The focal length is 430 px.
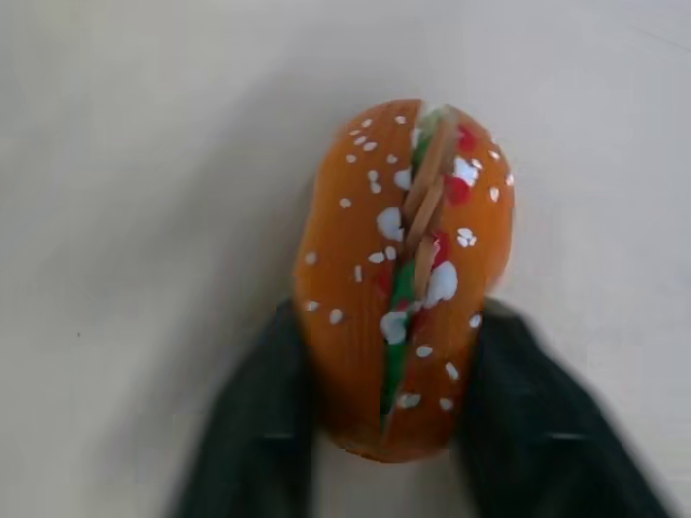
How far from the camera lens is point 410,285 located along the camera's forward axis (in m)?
0.066

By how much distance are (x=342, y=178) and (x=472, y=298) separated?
0.100 ft

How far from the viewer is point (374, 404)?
6.6cm

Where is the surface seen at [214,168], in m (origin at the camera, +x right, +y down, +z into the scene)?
(-0.036, -0.026, 0.120)

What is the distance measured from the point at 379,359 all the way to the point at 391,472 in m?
0.024

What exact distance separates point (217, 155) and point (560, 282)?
0.334 ft

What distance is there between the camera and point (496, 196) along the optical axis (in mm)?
79

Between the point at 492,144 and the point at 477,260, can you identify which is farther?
the point at 492,144

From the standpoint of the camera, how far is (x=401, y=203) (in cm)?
7.1

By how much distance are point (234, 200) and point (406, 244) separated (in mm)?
64

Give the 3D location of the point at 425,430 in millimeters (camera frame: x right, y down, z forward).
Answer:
(14, 27, 67)

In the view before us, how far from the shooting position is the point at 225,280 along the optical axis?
0.105 metres

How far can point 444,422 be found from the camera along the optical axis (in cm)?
6.7

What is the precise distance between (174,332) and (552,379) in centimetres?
7.8

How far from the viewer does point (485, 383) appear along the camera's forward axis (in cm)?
6.3

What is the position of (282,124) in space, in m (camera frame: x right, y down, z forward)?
(-0.018, -0.042, 0.129)

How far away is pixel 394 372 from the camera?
0.213 feet

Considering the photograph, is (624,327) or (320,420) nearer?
(320,420)

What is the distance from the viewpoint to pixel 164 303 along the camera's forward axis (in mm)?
101

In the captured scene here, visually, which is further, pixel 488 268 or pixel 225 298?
pixel 225 298
